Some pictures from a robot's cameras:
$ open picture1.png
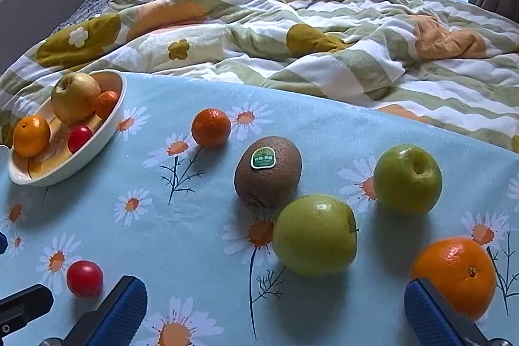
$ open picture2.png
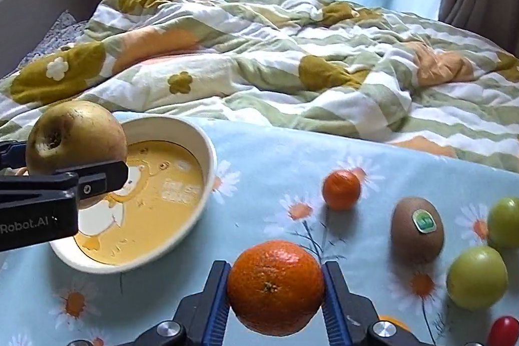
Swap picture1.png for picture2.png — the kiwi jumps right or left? right
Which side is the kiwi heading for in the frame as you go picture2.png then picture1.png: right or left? left
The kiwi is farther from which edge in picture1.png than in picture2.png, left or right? right
